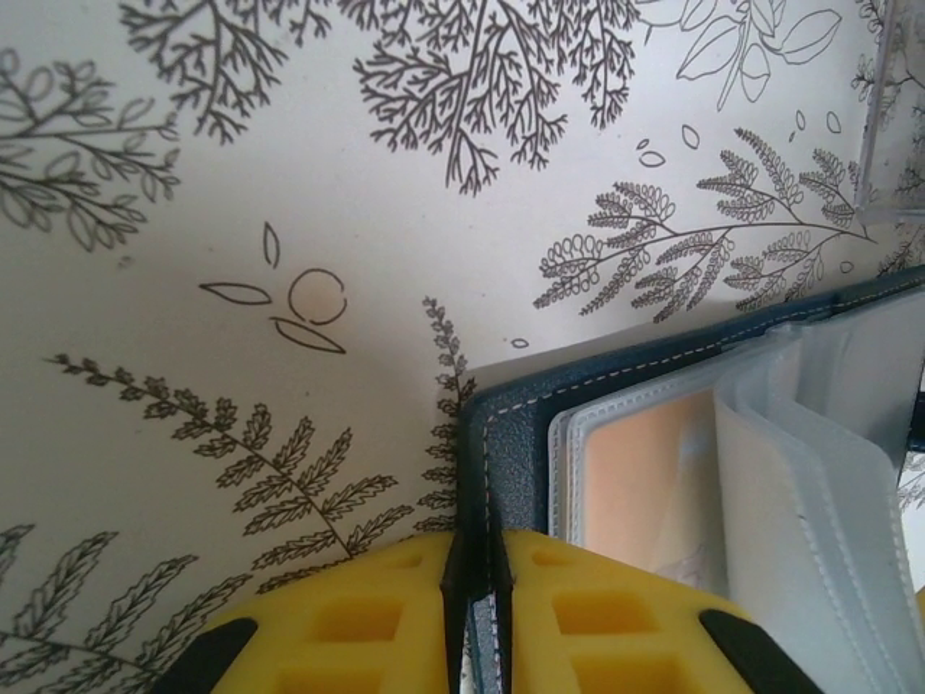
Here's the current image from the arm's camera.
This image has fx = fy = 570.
[request] How far must the end effector move forward until its tips are level with the orange-tan card at 643,463, in cm?
[reply] 1.5 centimetres.
[request] lateral delta fingertips to the card holder at 509,448
(Unit: cm)
[reply] Right 0.5 centimetres.
[request] Homework: given the wrist camera view, must the robot's hand move up or down to point directly at the card holder at 509,448?
a. up
b. down
[reply] a
[request] sideways move needed to align with the orange-tan card at 643,463?
a. left 3.1 centimetres
b. right 3.1 centimetres
[reply] b
